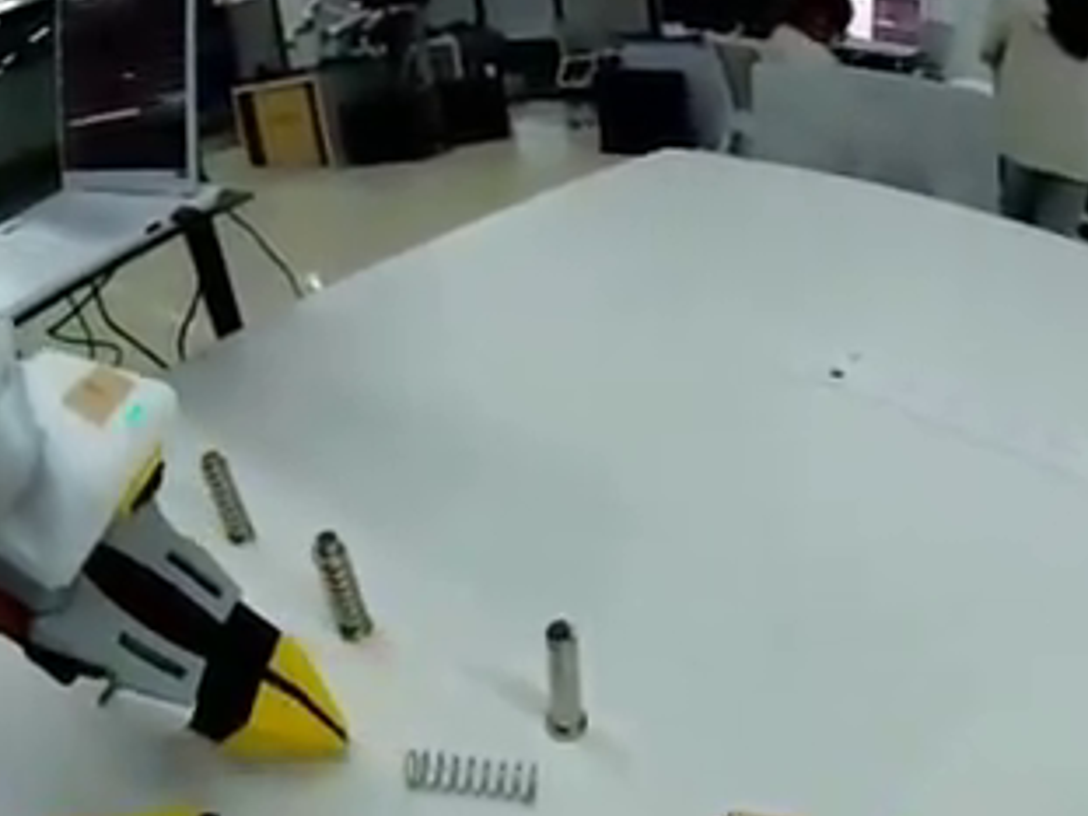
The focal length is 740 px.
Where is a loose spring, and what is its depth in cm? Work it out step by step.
Pixel: (474, 775)
Endpoints: (402, 767), (538, 784)
Apparent span = √((538 − 402)² + (784 − 767)²) = 137 px
Actual span ≈ 5.4 cm
Depth = focal length × actual span / apparent span = 740 × 5.4 / 137 = 29.2 cm
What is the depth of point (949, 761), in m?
0.236
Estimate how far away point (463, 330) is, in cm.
59.7
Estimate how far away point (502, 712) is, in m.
0.300
